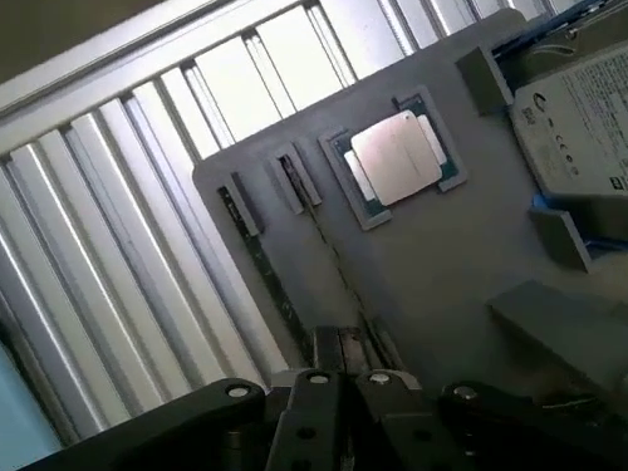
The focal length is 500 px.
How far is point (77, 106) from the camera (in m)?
0.284
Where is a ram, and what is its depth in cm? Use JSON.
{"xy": [264, 266], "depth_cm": 27.6}
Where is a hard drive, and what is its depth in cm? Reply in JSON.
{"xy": [616, 128], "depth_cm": 19.0}
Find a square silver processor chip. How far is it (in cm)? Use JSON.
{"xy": [396, 156], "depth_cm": 26.4}
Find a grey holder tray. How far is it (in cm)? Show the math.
Pixel: (427, 274)
Edge pixels: (270, 323), (537, 189)
Size in pixels = sqrt((537 - 270)**2 + (323 - 189)**2) = 299 px
Physical size ~ 16.9 cm
Depth = focal length * physical size / size in pixels = 500 * 16.9 / 299 = 28.3 cm
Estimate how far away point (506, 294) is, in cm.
27.6
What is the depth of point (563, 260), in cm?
26.3
